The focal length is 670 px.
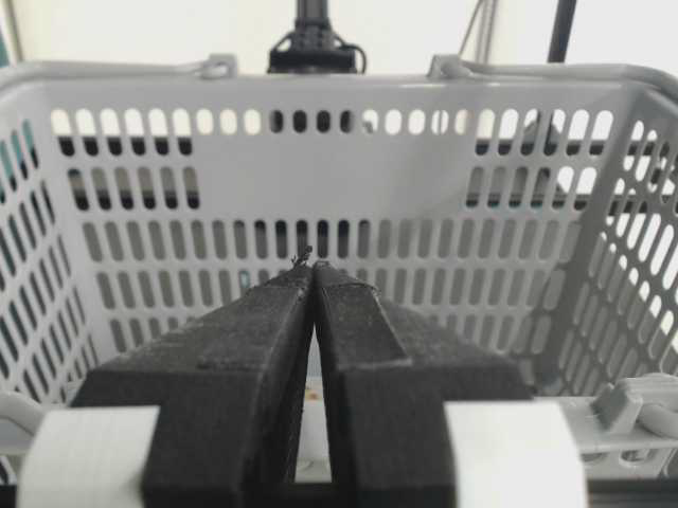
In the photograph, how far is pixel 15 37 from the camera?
115.7 cm

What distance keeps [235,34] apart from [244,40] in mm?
18

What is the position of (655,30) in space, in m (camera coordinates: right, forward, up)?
(0.595, 1.212, 0.398)

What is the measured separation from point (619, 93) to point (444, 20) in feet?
2.61

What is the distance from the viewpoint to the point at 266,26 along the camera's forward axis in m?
1.15

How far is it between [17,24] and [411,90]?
3.260 ft

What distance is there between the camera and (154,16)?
45.02 inches

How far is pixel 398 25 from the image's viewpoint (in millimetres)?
1145

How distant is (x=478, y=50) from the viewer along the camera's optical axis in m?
1.18

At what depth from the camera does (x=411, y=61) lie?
117.6 centimetres

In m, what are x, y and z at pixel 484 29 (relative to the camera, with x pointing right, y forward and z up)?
(0.273, 1.162, 0.382)

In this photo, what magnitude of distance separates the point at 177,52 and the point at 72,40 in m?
0.18

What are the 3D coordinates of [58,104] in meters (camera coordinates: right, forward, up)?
(-0.158, 0.396, 0.086)

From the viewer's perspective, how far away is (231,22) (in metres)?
1.15

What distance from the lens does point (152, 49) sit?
1172 millimetres

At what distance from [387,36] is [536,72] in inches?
31.25

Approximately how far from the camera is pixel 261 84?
394 mm

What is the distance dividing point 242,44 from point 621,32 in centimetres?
68.3
